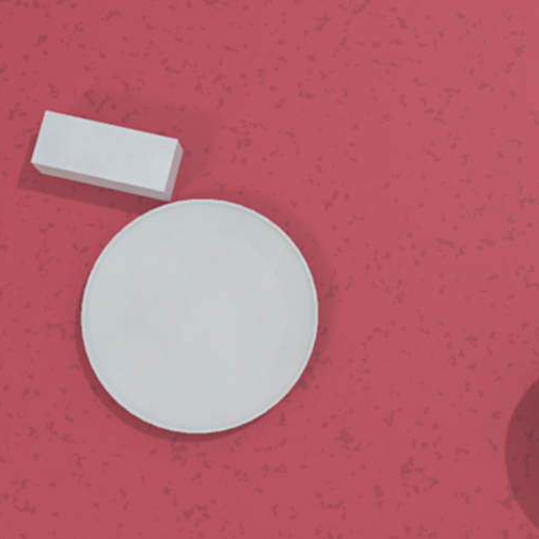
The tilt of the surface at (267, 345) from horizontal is 0°.
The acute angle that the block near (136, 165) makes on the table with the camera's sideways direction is 13°.
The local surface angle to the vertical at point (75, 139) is 90°.
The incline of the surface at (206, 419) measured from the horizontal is 23°.
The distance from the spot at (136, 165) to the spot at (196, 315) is 11 cm.
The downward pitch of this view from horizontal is 79°.
